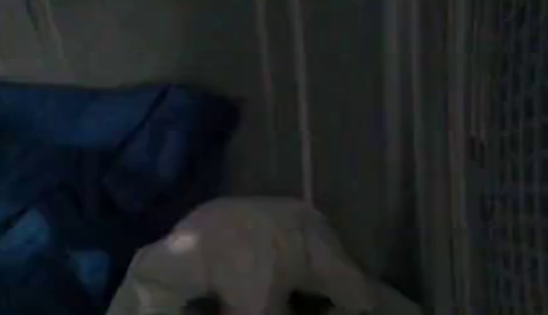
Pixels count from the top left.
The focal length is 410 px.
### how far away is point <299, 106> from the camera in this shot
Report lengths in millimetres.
265

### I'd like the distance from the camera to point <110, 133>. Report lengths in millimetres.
273

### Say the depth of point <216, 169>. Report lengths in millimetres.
269

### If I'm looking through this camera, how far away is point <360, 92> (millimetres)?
253

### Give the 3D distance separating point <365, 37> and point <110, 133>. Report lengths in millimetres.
177

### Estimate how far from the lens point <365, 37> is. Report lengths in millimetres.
253

